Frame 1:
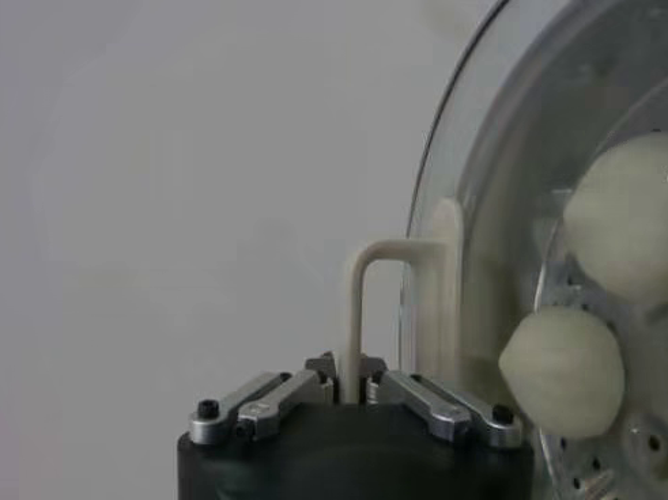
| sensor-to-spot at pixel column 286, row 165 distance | 514 mm |
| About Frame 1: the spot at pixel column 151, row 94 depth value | 507 mm |
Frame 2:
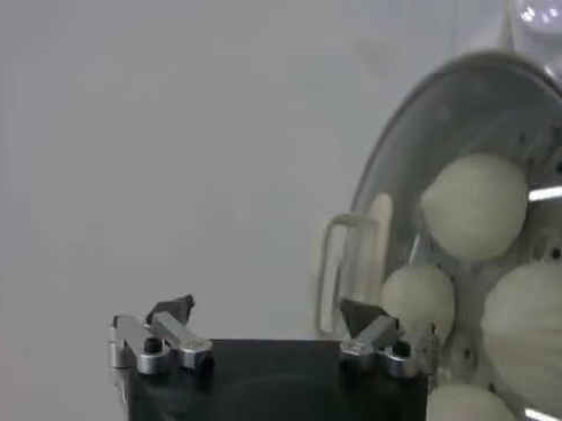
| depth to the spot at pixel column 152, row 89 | 588 mm |
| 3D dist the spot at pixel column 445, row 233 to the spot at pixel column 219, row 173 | 377 mm |
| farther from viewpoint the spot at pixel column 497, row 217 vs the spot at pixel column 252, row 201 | The spot at pixel column 252, row 201 |
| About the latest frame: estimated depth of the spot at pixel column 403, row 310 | 316 mm |
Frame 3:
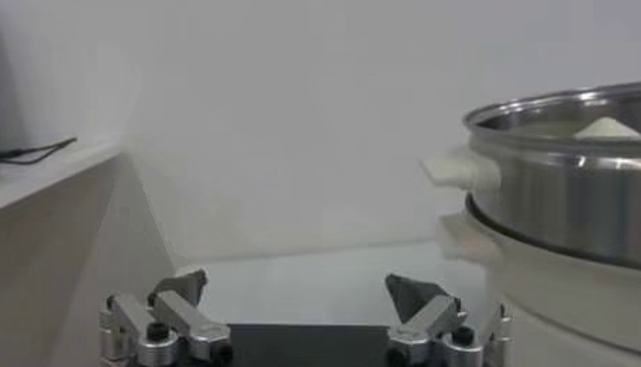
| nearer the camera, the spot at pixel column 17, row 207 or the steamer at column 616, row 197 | The steamer at column 616, row 197 |
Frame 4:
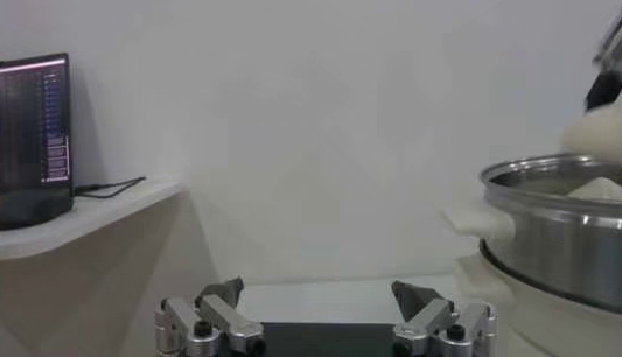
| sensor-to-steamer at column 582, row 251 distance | 258 mm |
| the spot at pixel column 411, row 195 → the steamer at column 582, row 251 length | 411 mm |
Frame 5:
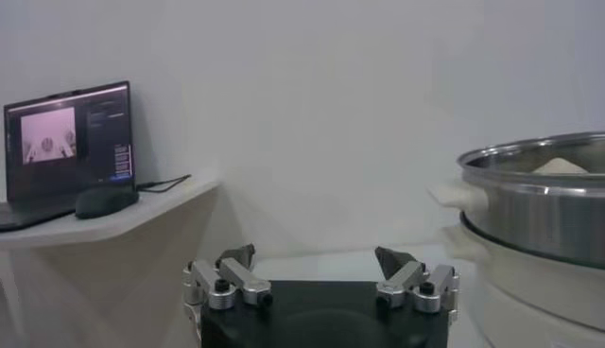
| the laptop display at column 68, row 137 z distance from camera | 751 mm |
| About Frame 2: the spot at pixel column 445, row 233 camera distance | 288 mm |
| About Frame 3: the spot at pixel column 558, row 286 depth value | 310 mm |
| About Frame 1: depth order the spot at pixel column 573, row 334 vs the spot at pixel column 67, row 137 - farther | The spot at pixel column 67, row 137 |
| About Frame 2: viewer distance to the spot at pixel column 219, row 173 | 585 mm |
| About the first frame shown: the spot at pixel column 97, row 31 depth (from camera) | 509 mm |
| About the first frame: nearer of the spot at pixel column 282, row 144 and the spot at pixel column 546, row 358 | The spot at pixel column 546, row 358 |
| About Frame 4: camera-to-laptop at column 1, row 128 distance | 706 mm |
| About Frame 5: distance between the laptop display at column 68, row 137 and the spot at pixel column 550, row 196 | 930 mm |
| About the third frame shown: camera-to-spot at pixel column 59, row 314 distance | 775 mm |
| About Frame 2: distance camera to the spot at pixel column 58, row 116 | 565 mm |
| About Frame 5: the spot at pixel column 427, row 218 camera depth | 670 mm |
